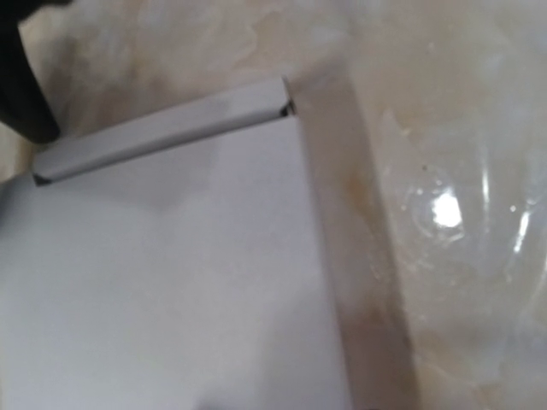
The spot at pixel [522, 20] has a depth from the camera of 11.5 cm.
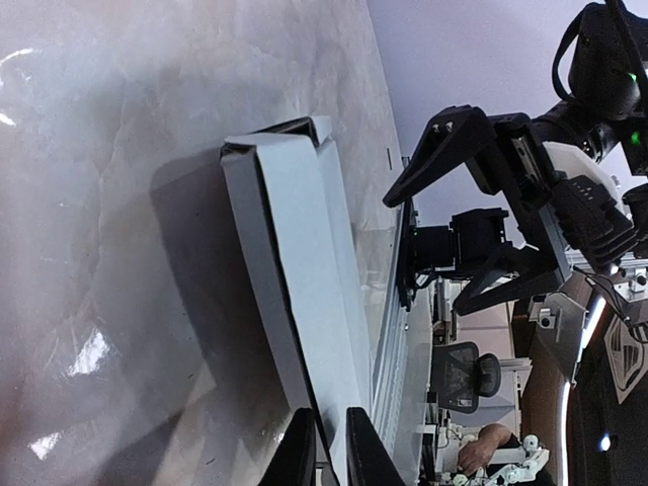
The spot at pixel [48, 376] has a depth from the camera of 5.5 cm.
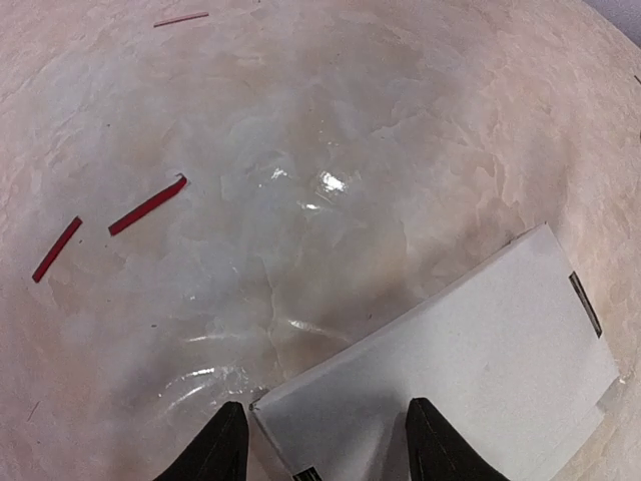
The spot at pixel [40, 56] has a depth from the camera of 16.2 cm.
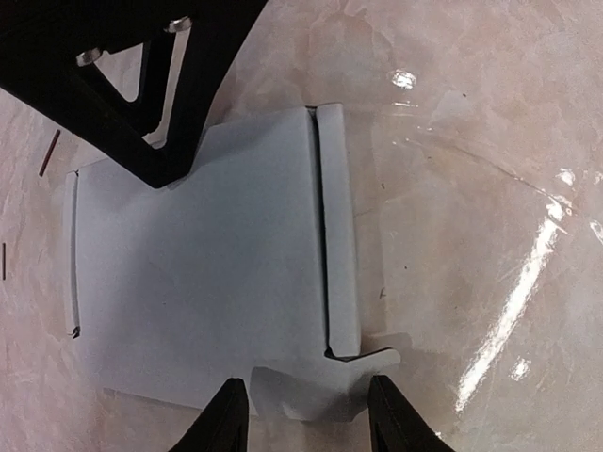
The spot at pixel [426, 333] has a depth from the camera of 11.2 cm.
